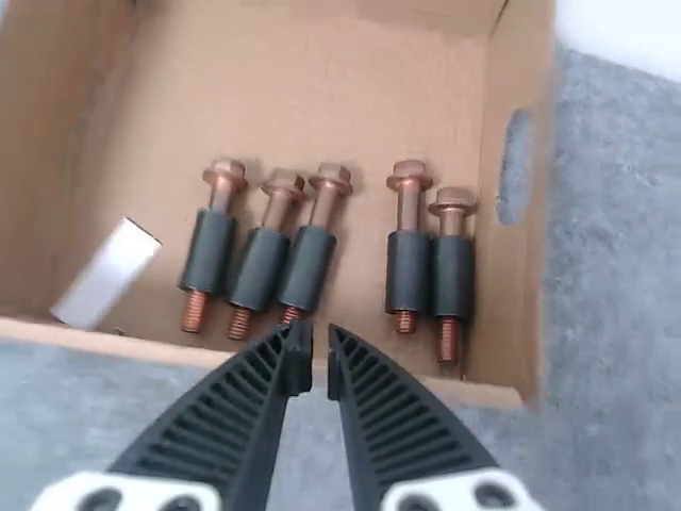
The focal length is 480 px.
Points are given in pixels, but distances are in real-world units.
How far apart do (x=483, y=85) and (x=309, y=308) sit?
14.3 cm

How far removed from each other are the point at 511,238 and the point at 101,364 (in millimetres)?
176

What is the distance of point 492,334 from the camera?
182 millimetres

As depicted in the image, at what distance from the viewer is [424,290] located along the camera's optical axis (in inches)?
8.01

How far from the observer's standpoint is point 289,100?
237 millimetres

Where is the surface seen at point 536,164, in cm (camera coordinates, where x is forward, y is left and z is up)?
(17.6, -6.8, 3.3)

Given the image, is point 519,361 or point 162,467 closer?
point 162,467

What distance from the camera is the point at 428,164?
9.10 inches

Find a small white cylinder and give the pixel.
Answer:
[108,270]

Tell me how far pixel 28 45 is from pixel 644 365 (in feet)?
0.922

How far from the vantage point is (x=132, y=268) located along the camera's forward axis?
212mm

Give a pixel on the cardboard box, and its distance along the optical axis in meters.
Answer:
(520,212), 0.182 meters

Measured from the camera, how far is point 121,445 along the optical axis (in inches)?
7.76

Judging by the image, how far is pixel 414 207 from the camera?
21.5 cm

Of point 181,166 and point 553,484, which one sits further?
point 181,166

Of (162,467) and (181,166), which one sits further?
(181,166)

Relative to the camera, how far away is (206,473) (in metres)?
0.082

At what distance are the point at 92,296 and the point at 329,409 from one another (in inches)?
4.45

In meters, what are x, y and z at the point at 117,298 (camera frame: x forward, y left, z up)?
(0.208, 0.101, -0.018)
